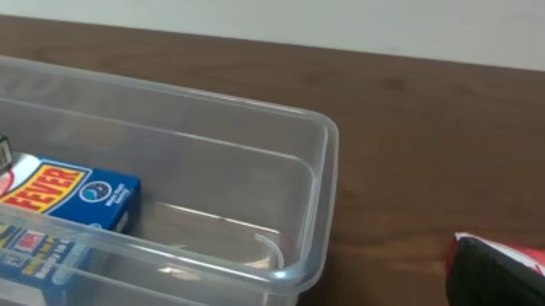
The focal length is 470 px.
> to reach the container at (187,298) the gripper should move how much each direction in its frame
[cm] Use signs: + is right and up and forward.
-1.2, -9.0, +7.7
